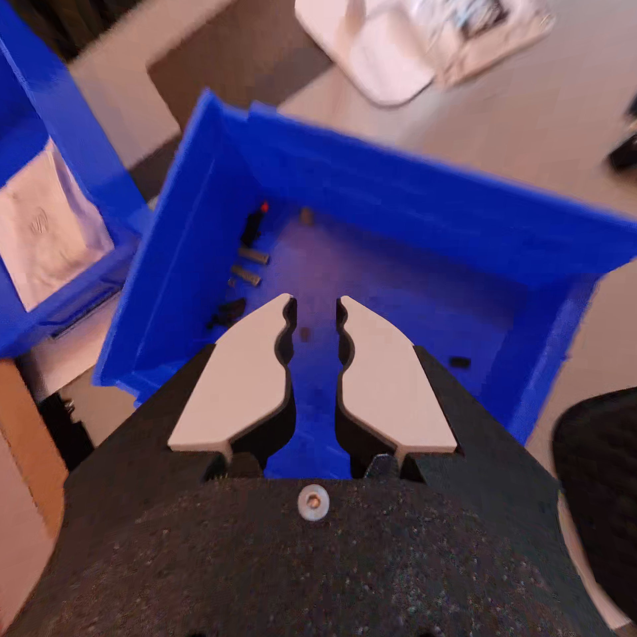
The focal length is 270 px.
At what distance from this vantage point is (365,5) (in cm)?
24.8

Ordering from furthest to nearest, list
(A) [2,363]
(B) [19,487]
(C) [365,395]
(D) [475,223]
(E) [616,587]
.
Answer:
(A) [2,363], (B) [19,487], (E) [616,587], (D) [475,223], (C) [365,395]

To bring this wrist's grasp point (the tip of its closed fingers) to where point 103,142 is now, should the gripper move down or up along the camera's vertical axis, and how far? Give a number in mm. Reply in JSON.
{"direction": "up", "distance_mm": 174}

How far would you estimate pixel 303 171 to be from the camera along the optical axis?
210mm

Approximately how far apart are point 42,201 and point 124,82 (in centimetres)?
16.1

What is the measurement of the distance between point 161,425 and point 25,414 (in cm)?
31.9

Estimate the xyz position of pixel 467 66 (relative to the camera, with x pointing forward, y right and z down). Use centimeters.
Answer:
(24.4, 13.6, -23.0)

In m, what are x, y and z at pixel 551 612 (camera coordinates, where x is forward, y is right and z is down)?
(0.038, 0.033, 0.042)

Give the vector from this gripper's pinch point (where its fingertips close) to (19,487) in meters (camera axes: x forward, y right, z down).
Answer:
(0.092, -0.263, 0.158)

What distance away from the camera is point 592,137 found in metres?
0.23

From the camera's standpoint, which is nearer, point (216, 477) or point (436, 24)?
point (216, 477)

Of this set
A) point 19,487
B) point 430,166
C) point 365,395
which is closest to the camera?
point 365,395

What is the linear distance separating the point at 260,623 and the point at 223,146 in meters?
0.25

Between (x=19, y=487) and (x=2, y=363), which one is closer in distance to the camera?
(x=19, y=487)

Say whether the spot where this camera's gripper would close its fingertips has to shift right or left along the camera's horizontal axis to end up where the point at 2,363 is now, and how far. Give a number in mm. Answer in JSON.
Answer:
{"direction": "left", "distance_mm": 312}

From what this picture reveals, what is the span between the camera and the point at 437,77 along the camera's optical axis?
0.25 m

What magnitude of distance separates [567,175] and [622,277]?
0.10 metres

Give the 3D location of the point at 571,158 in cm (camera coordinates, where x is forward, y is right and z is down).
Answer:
(23.5, 22.2, -14.1)

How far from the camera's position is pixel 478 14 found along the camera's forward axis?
23.7cm

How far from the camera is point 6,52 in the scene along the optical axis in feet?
0.65

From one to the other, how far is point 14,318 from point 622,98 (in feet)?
2.05

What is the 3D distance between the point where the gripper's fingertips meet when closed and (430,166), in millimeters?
103

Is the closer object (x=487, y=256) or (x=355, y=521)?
(x=355, y=521)

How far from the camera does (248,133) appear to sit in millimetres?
193

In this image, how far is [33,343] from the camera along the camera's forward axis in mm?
276

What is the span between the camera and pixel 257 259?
10.52 inches

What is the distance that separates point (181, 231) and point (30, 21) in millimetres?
1889
